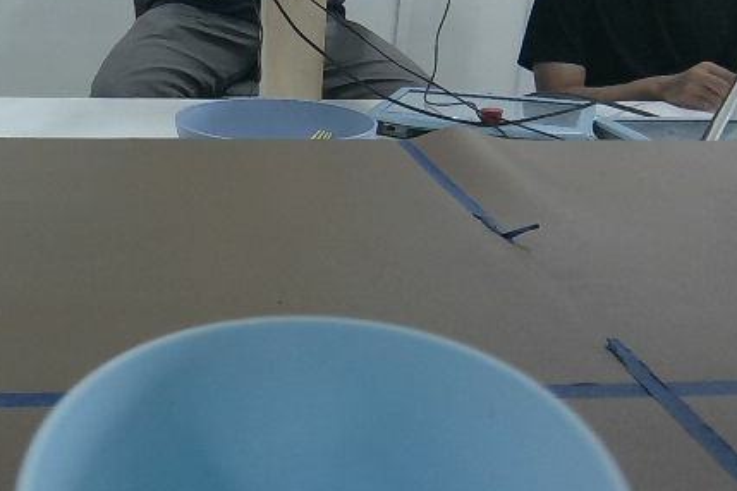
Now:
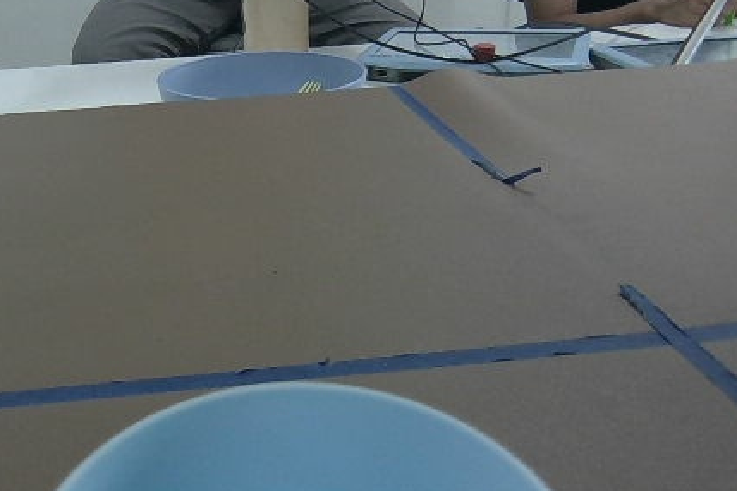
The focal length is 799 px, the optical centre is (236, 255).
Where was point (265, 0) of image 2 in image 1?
[282, 51]
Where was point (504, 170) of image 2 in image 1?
[503, 225]
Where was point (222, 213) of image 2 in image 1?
[232, 245]
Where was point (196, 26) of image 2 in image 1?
[214, 70]
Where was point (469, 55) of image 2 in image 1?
[477, 118]
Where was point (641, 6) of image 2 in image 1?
[646, 83]
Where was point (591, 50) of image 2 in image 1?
[596, 122]
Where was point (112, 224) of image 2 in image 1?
[127, 247]
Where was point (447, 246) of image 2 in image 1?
[446, 291]
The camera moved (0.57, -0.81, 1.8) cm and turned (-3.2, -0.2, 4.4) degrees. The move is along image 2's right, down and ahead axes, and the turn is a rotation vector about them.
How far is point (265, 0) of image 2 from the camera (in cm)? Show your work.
Match in image 1: (282, 51)
Lens distortion: small
With the camera's turn undone = (282, 51) rotated by (3.2, 0.2, -4.4) degrees = (268, 0)
Shift in x = 268 - 265 = 3 px, too small to triangulate
Depth by eye: about 117.9 cm
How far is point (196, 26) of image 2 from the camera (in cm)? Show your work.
Match in image 1: (214, 70)
Lens distortion: small
With the camera's turn undone = (214, 70) rotated by (3.2, 0.2, -4.4) degrees = (200, 25)
Shift in x = 200 - 196 = 4 px, too small to triangulate
Depth by eye: about 142.9 cm
